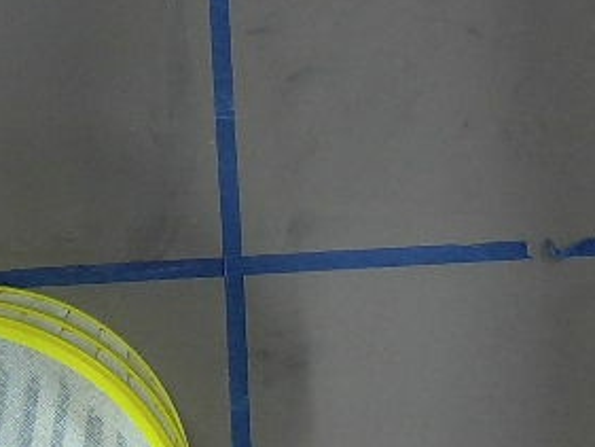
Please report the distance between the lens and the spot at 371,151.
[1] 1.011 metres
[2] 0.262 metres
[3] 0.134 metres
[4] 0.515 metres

[4] 0.515 metres

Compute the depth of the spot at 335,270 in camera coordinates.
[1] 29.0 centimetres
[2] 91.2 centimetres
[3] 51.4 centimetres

[3] 51.4 centimetres

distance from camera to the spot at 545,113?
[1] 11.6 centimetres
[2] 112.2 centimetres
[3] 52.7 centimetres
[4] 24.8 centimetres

[3] 52.7 centimetres

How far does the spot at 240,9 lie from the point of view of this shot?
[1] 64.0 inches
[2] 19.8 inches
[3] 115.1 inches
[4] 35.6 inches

[2] 19.8 inches

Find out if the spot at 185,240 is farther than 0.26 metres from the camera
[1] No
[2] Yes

[2] Yes

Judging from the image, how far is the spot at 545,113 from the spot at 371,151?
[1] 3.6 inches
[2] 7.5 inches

[1] 3.6 inches

